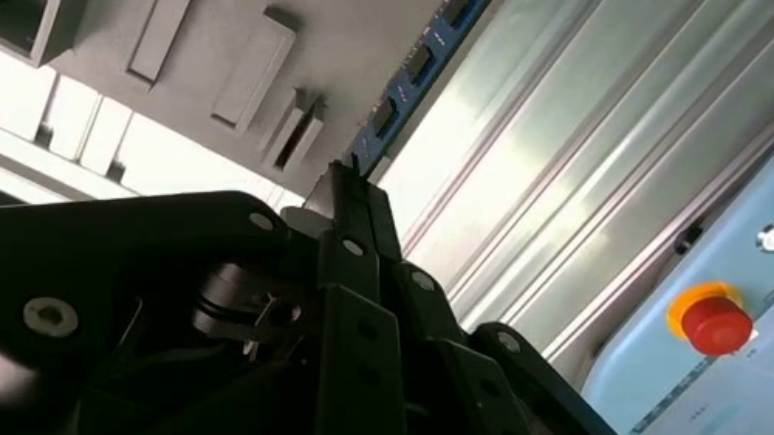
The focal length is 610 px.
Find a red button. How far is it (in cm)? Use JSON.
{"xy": [715, 324], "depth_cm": 29.9}
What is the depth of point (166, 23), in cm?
27.0
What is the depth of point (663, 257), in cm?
34.0
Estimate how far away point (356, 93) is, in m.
0.293
